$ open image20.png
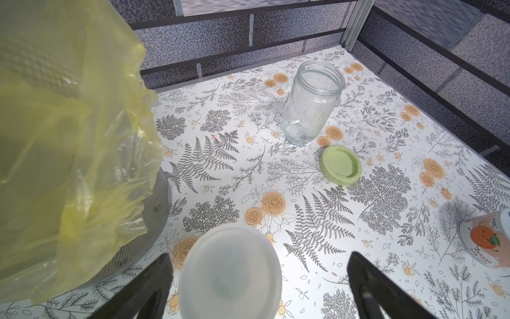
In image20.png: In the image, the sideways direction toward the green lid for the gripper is right.
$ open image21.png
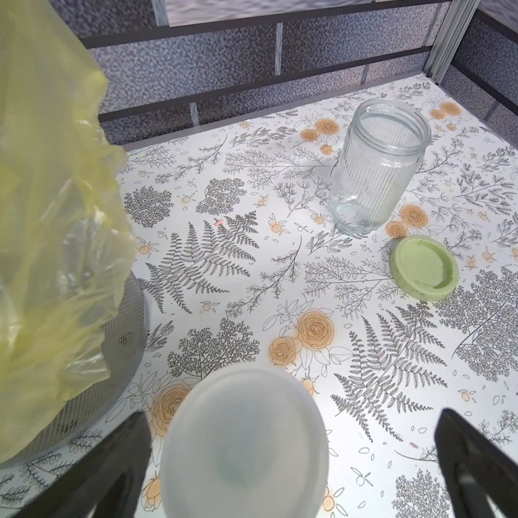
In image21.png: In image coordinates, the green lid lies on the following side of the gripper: right.
